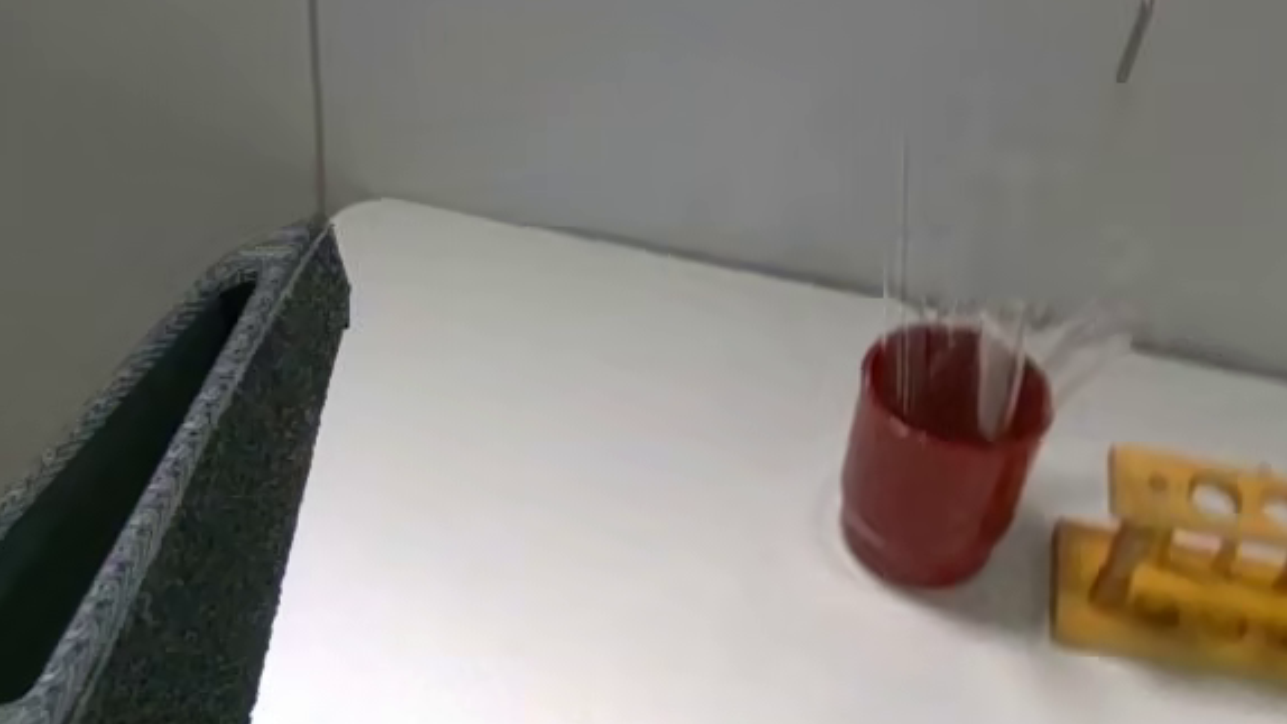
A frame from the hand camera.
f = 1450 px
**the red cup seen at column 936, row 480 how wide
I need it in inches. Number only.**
2.9

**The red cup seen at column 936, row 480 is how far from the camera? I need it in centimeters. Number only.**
58.8

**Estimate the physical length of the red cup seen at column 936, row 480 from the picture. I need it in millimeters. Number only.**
113

